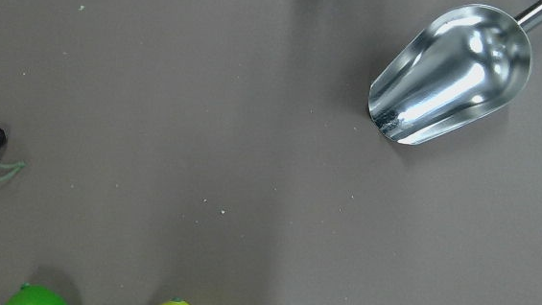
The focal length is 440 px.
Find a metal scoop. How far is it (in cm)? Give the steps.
Location: (465, 66)
Edge pixels: (470, 4), (515, 94)
Apparent size = √((515 − 470)² + (94 − 4)²) = 101 px
Real size ≈ 8.9 cm
Distance = focal length × real size ÷ apparent size = 440 × 8.9 ÷ 101 = 38.8 cm
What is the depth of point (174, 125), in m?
0.418
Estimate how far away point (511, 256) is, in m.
0.392
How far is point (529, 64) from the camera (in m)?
0.382
